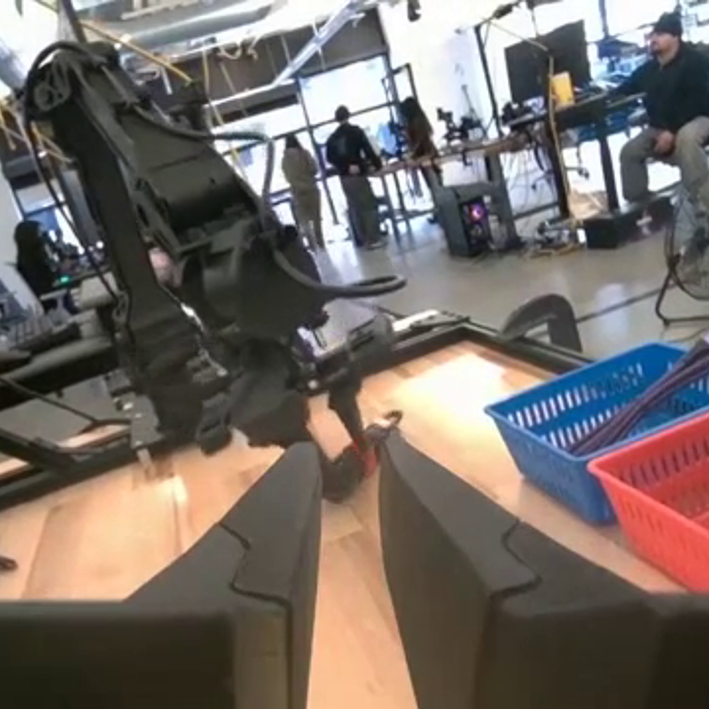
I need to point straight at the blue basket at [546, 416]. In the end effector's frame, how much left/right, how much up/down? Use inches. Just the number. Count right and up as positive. 7.0, -5.9
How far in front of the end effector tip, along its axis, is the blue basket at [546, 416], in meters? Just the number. 0.334
